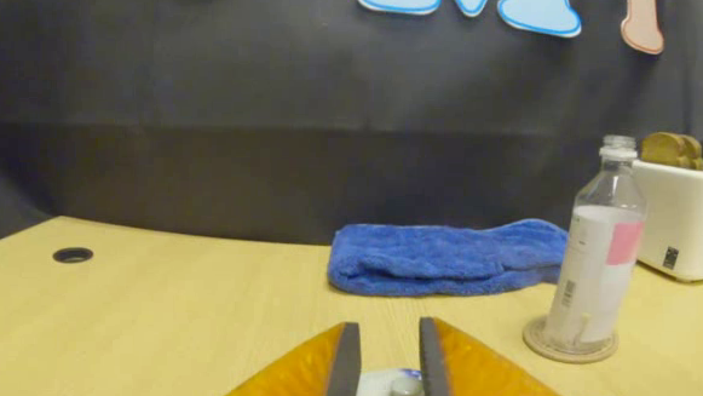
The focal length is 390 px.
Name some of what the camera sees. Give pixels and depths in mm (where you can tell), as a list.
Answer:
- folded blue towel [447,257]: 463 mm
- water bottle [600,245]
- white toaster [691,221]: 368 mm
- table [96,330]: 280 mm

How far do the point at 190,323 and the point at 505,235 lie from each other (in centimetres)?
44.9

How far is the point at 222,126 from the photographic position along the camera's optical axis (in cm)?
52.8

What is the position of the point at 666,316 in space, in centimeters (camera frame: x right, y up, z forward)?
(34.2, -16.5, 30.7)

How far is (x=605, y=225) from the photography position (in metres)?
0.246

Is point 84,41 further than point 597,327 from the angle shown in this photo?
Yes

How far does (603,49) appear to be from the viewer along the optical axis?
1.742 feet

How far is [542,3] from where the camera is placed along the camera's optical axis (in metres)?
0.504

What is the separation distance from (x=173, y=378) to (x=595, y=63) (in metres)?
0.757

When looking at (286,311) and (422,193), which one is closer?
(286,311)

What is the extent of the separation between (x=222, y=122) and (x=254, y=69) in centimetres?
9.8

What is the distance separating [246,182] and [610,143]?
471 millimetres

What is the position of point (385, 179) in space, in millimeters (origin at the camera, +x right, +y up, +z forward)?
(50, 30, 567)

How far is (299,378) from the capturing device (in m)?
0.106

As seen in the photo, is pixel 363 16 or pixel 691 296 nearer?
pixel 691 296

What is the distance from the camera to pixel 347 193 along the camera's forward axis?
0.571 m

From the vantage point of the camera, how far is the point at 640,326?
0.300 m

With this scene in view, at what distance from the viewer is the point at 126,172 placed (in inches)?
21.31
